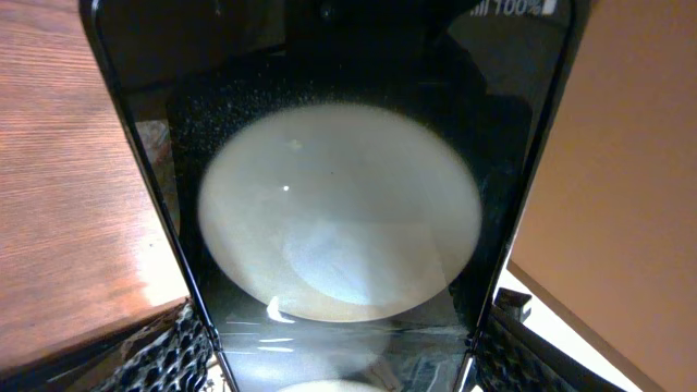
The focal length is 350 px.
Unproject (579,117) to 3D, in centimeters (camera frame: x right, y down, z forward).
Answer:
(48.4, -16.7, 73.5)

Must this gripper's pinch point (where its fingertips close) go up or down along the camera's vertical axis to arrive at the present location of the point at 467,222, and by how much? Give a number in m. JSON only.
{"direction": "up", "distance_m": 0.028}

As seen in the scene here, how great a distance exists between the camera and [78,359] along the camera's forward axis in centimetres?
35.8

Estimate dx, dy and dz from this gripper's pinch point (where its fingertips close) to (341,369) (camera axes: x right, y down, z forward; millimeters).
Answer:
(-1, 18, 9)

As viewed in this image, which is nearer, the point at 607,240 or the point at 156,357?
the point at 156,357

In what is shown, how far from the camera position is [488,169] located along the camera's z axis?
0.231 feet

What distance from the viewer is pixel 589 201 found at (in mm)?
739

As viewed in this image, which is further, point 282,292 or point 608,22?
point 608,22

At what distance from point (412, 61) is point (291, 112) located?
0.023 meters

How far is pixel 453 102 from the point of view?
0.064 m

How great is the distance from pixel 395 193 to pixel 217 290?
5.1 cm

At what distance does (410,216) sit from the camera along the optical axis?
0.077m

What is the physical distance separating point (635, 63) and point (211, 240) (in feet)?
2.804

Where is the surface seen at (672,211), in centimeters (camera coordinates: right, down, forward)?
(59.3, 2.8, 64.1)

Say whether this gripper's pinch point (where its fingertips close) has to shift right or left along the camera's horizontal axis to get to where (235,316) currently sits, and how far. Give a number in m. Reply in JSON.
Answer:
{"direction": "left", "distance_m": 0.029}

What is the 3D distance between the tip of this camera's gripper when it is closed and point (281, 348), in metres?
0.021

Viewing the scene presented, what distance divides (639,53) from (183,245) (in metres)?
0.864

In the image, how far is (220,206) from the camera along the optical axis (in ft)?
0.249

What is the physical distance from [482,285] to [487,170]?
31 millimetres

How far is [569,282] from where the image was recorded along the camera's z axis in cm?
79.4

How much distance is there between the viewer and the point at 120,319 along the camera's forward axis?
14.82 inches

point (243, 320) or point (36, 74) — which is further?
point (36, 74)

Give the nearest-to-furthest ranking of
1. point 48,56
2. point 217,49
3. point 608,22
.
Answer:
point 217,49 → point 48,56 → point 608,22

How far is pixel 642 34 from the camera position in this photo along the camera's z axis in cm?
65.1

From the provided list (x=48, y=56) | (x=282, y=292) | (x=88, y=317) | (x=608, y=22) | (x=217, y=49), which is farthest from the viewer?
(x=608, y=22)

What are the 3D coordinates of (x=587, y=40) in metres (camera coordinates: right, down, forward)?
(0.487, -0.318, 0.714)
